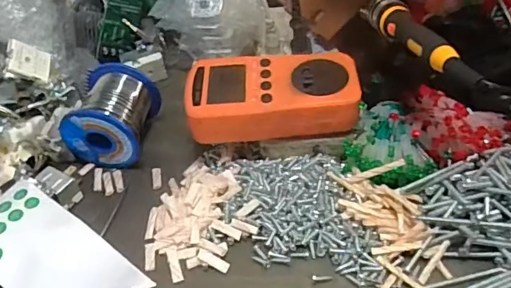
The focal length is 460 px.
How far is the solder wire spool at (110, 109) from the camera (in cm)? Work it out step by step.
Endpoints: (129, 65), (87, 162)
Real size ~ 8.9 cm
Size in the image = sqrt((129 - 87)**2 + (162 - 65)**2) = 106 px
Distance = focal length * real size / size in the image = 460 * 8.9 / 106 = 38.6 cm
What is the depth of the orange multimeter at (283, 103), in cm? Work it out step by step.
Endpoints: (184, 103), (361, 91)
Real size ~ 13.6 cm
Size in the image = sqrt((361 - 184)**2 + (103 - 91)**2) = 177 px
Distance = focal length * real size / size in the image = 460 * 13.6 / 177 = 35.3 cm
